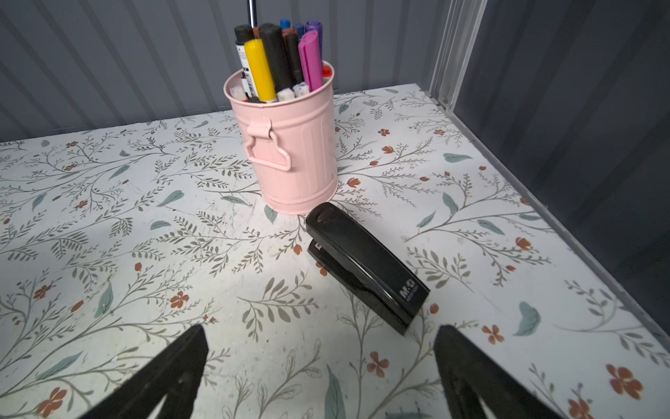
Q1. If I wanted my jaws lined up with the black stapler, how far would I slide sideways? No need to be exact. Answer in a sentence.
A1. I need to move sideways to line up with the black stapler, and the move is 3 cm right.

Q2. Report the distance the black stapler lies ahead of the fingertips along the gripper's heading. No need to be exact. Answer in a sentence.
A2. Only counting the approach direction, the black stapler is forward of the fingertip plane by 6 cm.

